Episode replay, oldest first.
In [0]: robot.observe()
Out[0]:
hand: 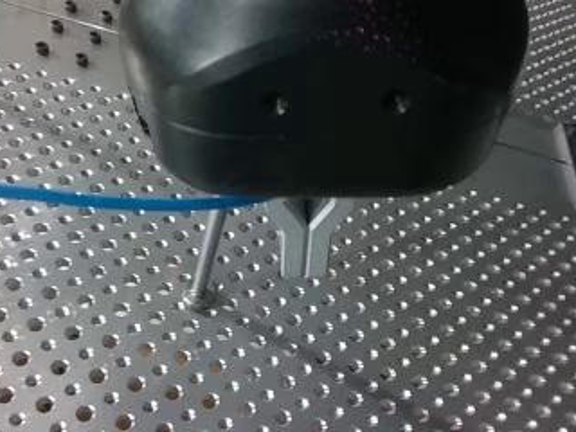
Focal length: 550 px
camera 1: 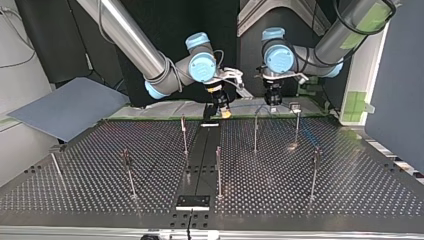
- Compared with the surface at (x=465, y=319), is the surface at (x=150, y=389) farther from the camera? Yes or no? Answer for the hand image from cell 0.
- no
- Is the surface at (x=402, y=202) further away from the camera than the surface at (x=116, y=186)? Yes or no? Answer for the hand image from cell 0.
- yes
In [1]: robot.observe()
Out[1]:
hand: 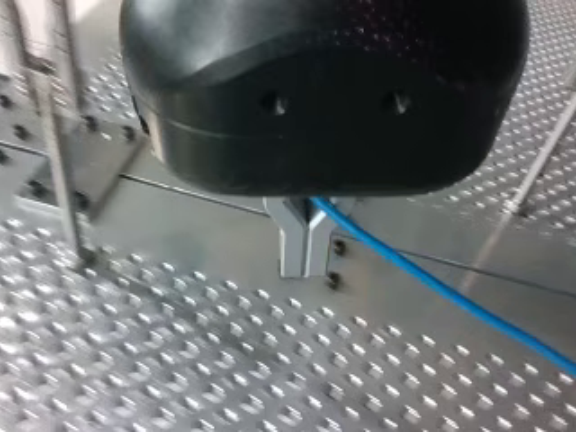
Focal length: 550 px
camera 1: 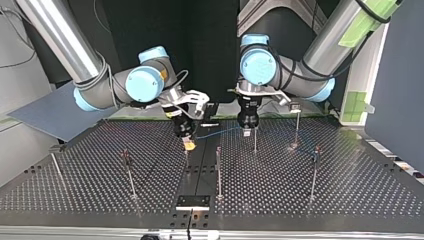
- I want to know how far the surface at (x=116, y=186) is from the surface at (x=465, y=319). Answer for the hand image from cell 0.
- 24.3 centimeters
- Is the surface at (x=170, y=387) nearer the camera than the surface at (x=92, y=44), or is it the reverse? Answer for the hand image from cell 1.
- the surface at (x=170, y=387)
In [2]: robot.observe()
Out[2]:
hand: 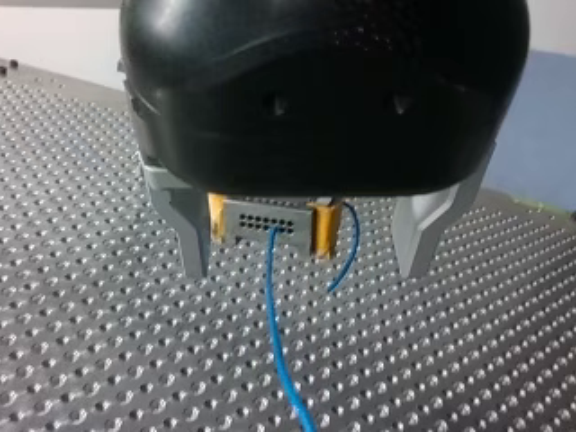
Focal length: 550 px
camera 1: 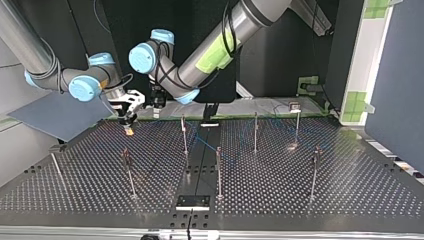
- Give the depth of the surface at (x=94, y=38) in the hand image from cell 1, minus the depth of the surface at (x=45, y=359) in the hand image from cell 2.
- 18.6 centimeters
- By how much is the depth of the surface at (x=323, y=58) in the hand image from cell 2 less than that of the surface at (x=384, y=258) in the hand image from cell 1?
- 29.6 centimeters
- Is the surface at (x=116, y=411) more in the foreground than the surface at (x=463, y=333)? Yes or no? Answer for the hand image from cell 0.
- yes
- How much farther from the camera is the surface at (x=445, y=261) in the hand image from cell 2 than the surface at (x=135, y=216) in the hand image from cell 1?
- 18.4 centimeters
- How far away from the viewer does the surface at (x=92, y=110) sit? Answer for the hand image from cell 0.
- 39.0 centimeters
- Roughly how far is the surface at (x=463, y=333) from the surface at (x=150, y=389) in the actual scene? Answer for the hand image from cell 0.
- 19.7 centimeters
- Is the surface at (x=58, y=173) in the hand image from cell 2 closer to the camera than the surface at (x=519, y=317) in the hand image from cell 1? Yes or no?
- no
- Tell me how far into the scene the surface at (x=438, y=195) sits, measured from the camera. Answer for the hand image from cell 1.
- 43.0 centimeters
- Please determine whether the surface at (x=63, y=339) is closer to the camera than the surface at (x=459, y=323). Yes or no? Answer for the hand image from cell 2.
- yes
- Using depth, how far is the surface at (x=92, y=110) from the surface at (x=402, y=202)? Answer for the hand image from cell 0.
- 23.6 centimeters
